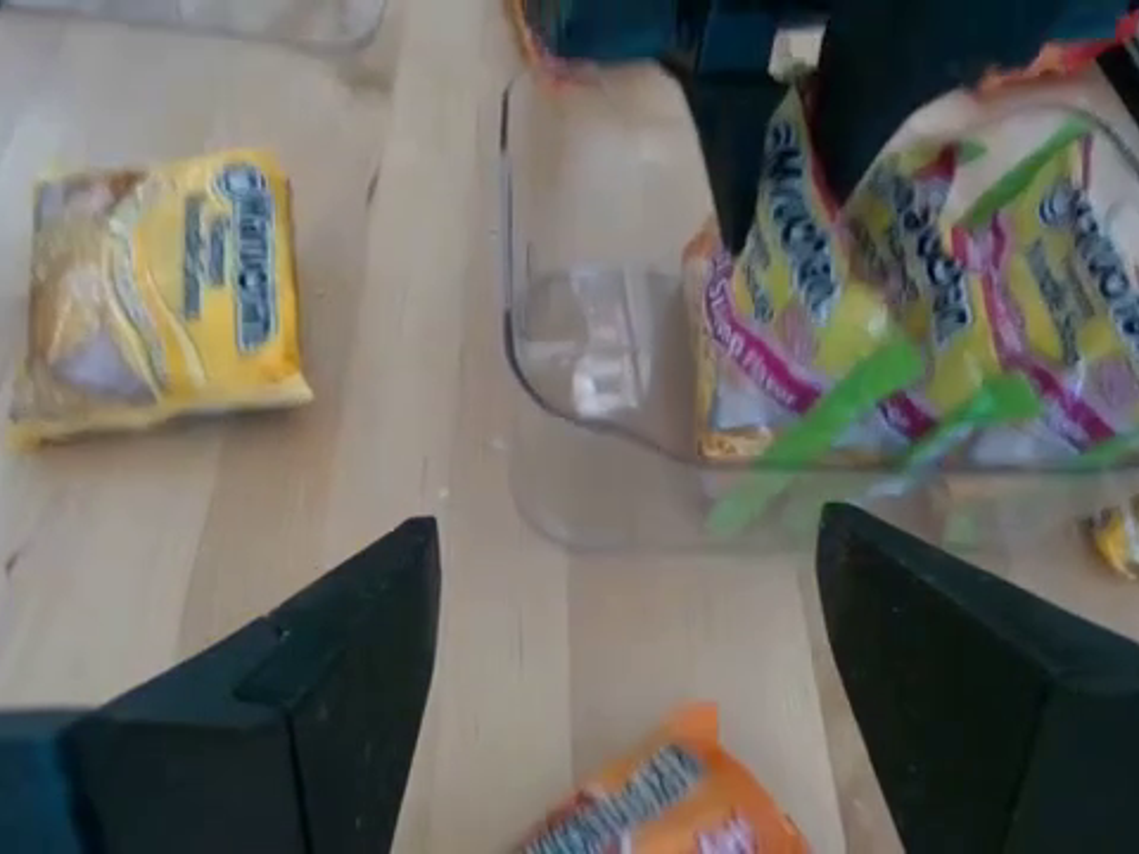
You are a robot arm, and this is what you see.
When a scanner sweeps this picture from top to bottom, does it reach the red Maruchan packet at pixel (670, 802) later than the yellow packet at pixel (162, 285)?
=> yes
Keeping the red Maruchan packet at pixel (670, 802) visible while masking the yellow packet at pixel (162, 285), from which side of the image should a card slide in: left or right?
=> left
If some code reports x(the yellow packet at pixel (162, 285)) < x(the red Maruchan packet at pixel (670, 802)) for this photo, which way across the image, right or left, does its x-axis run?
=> right
